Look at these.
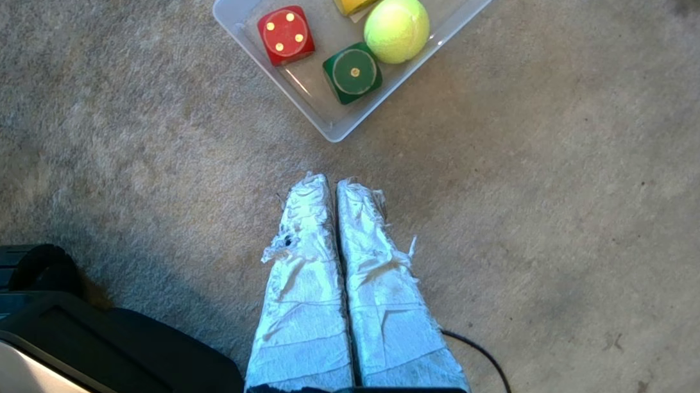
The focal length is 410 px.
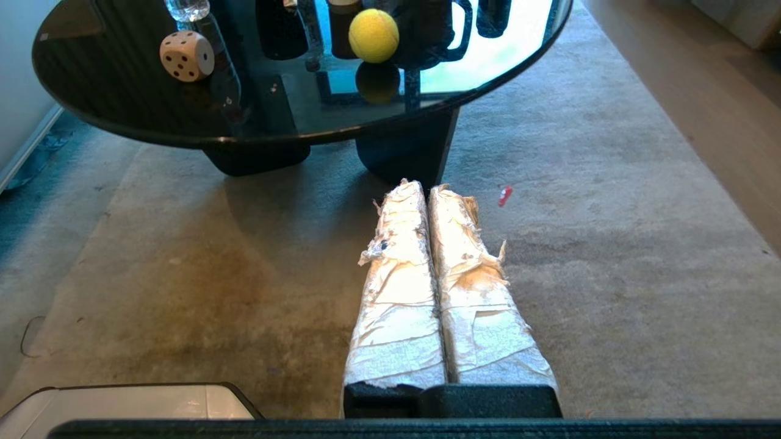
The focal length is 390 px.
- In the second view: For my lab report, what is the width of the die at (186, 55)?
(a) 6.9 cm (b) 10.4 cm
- (a)
